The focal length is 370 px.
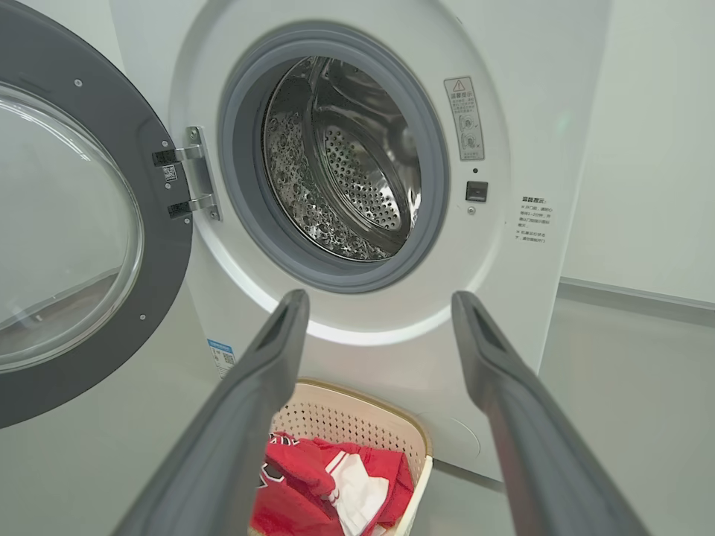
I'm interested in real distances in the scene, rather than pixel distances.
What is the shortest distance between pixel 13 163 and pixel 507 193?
50.7 centimetres

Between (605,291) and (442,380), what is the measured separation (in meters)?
0.922

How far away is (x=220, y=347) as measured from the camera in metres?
0.687

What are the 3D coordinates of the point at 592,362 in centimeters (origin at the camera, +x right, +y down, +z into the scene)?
(53.5, 21.6, 80.8)

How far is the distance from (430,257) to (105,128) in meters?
0.409

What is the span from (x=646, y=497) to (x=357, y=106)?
2.798 ft

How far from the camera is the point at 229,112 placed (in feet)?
1.580

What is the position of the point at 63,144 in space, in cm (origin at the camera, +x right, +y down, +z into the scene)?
(-32.3, -13.5, 41.1)

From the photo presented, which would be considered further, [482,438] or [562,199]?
[482,438]

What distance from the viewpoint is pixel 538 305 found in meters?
0.382

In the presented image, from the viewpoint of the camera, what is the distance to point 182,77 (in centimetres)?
47.5

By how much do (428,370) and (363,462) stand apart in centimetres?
17.4

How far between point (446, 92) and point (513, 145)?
0.085m

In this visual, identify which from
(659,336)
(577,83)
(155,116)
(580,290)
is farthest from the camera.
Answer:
(580,290)

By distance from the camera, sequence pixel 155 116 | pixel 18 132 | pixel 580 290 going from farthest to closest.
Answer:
pixel 580 290, pixel 155 116, pixel 18 132

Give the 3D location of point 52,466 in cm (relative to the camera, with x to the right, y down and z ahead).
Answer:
(-54.9, 35.5, 62.0)

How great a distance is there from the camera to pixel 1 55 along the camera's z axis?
0.363 metres

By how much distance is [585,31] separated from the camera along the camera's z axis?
11.38 inches

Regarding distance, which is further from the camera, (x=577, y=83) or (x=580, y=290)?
(x=580, y=290)

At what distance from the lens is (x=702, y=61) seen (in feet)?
2.404

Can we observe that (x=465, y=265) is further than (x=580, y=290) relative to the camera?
No

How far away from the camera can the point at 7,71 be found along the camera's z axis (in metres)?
0.369

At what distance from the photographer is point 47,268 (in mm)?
425
